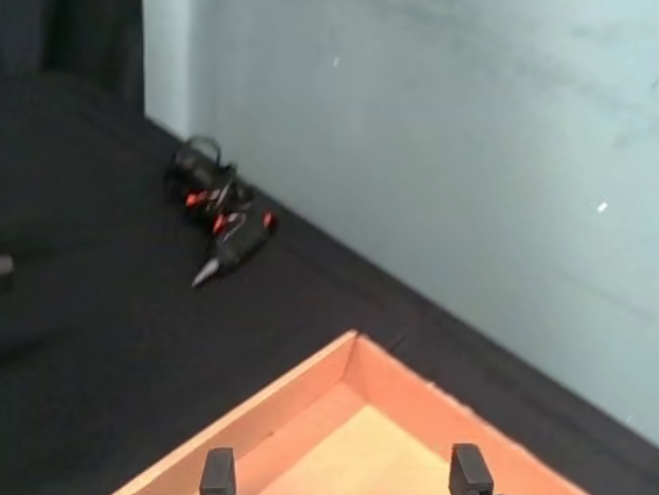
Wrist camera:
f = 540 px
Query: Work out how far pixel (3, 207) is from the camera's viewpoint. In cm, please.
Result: 41.5
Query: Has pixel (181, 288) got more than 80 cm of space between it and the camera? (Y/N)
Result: N
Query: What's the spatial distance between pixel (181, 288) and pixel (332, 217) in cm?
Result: 50.4
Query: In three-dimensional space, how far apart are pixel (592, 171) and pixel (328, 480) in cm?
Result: 47.7
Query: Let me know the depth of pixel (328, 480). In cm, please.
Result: 28.2
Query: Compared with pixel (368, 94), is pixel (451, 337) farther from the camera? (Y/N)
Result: N
